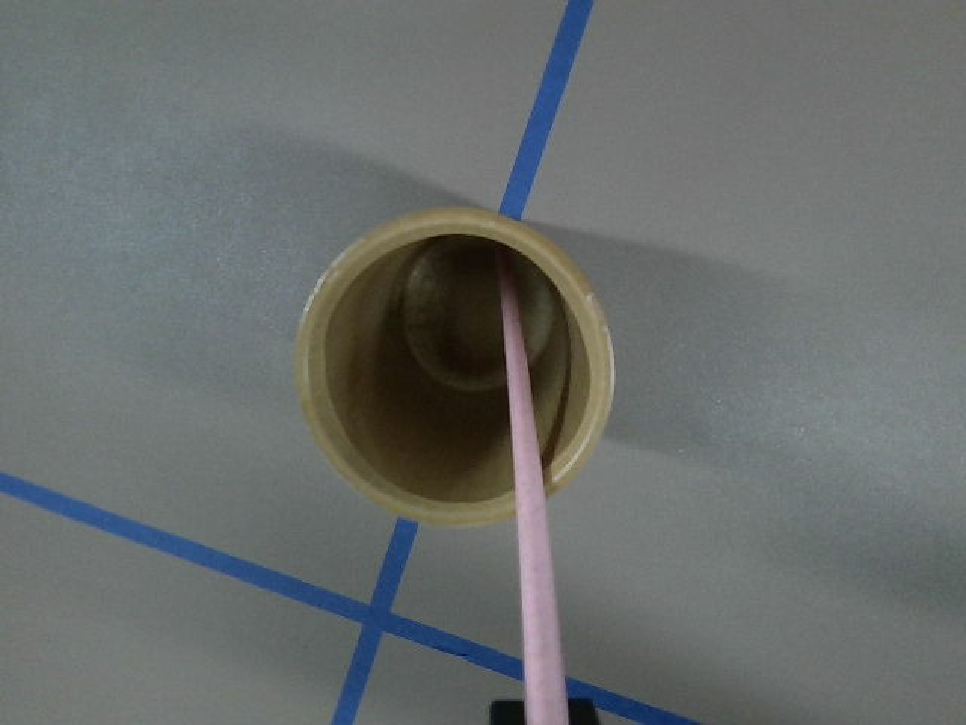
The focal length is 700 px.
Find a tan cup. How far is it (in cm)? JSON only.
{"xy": [400, 295], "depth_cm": 27.2}
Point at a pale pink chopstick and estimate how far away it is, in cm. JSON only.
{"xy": [545, 691], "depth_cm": 12.1}
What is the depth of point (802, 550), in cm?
30.6
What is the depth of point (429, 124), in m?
0.29
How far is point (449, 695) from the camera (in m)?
0.33
